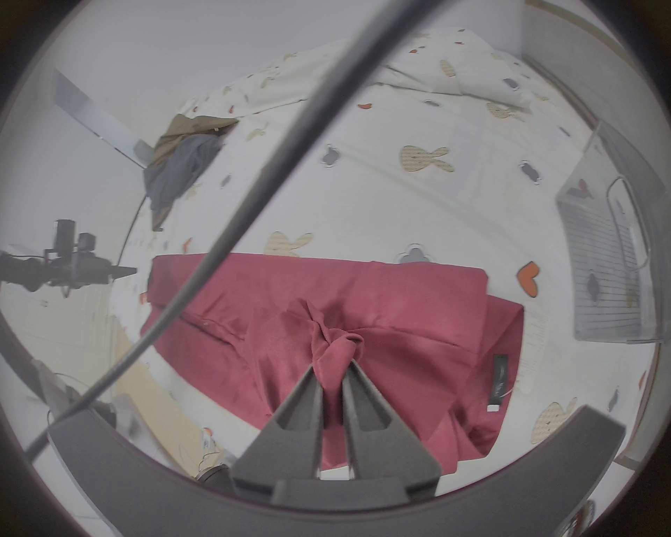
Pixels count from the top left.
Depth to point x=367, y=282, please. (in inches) 7.1 inches
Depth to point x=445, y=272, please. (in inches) 6.1 inches
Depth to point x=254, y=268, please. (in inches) 9.8 inches
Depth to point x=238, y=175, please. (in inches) 14.7 inches
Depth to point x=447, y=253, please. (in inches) 7.4 inches
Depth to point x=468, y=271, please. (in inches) 5.9 inches
